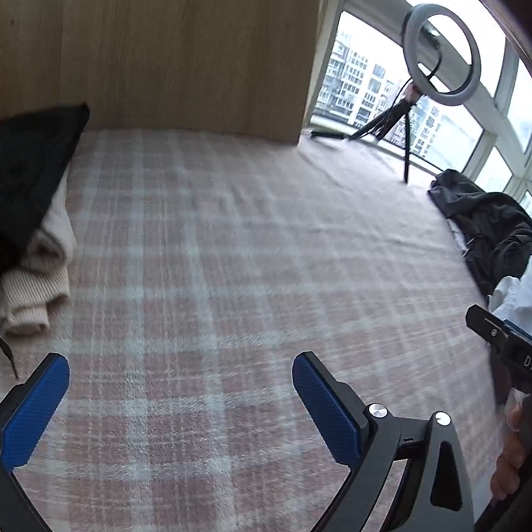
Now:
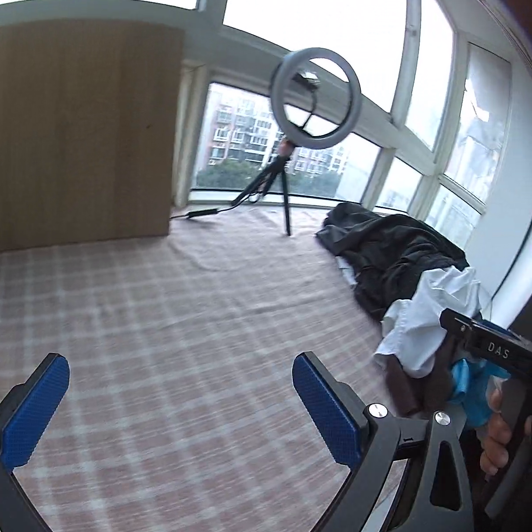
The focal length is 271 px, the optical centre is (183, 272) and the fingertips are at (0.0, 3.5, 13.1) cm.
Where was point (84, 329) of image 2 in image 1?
[213, 211]
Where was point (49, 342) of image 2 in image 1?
[165, 219]
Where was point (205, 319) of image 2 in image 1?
[350, 233]
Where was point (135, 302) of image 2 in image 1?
[274, 196]
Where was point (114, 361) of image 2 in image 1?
[254, 256]
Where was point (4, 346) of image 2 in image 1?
[99, 217]
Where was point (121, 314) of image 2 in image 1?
[259, 205]
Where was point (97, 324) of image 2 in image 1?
[230, 209]
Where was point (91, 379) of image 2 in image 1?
[225, 273]
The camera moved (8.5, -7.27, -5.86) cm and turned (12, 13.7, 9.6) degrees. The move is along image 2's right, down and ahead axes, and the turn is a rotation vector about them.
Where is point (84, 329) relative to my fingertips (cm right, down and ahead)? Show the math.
Match in image 1: (213, 211)
Lens distortion: too large to triangulate
Depth by eye ~ 31.0 cm
Right of the camera ~ -12.1 cm
Down from the camera ~ 7.0 cm
Offset = (right, down, depth) - fingertips = (-12.1, 7.0, 31.0) - (0.0, 3.5, 13.1) = (-12.1, 3.5, 17.9) cm
Would closing now pinch that exact spot? no
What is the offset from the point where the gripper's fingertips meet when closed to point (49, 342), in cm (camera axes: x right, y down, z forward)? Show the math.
Match in image 1: (165, 219)
Lens distortion: too large to triangulate
Depth by eye ~ 28.4 cm
Right of the camera ~ -15.8 cm
Down from the camera ~ 8.3 cm
Offset = (right, down, depth) - fingertips = (-15.8, 8.3, 28.4) - (0.0, 3.5, 13.1) = (-15.8, 4.8, 15.3) cm
Would closing now pinch that exact spot? no
